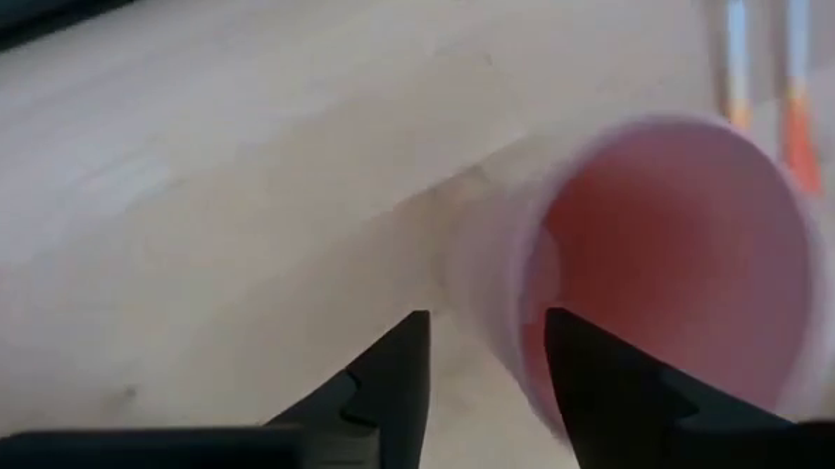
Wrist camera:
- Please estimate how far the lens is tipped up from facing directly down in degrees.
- ~11 deg.
